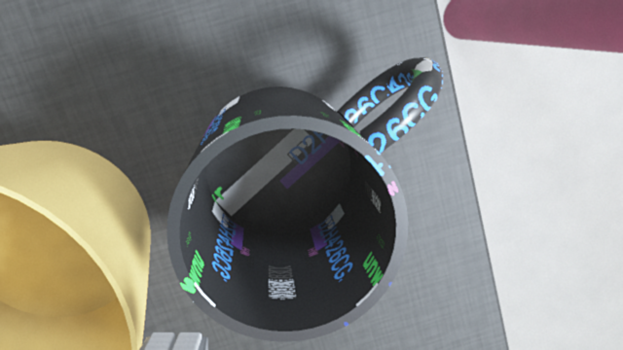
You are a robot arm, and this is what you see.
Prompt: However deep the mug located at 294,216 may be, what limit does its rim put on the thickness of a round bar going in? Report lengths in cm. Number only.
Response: 6.6

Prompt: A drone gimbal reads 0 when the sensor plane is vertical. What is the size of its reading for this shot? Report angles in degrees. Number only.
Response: 74

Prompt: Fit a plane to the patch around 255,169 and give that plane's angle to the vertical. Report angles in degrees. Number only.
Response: 90

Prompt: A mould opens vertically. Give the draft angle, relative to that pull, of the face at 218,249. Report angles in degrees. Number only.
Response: 1

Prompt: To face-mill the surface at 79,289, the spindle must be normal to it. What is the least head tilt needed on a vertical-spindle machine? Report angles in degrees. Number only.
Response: 0

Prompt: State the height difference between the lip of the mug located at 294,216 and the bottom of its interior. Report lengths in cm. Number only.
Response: 7.9

